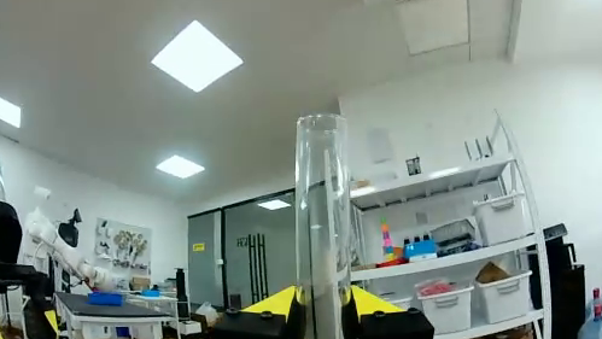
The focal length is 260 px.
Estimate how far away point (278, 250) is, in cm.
366.3
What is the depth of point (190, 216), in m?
4.680
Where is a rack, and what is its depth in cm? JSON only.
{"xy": [469, 175], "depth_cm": 140.7}
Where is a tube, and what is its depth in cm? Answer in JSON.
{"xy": [332, 253], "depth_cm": 9.2}
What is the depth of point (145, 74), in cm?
170.5
